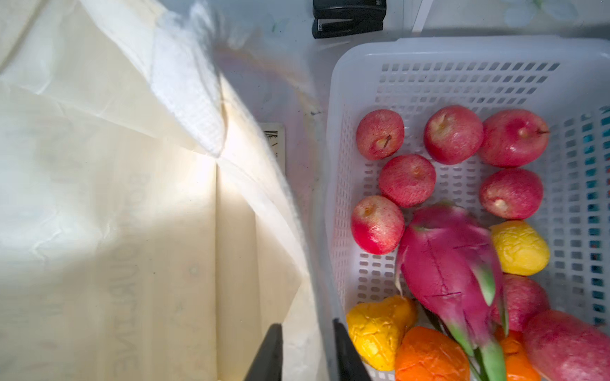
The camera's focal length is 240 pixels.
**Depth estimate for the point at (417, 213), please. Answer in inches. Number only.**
10.2

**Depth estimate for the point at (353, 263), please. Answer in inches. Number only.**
11.9

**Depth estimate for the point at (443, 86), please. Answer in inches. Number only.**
10.5

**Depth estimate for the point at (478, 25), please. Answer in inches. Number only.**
13.6

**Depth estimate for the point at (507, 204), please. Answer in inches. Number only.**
10.1

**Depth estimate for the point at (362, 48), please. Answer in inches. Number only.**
9.6

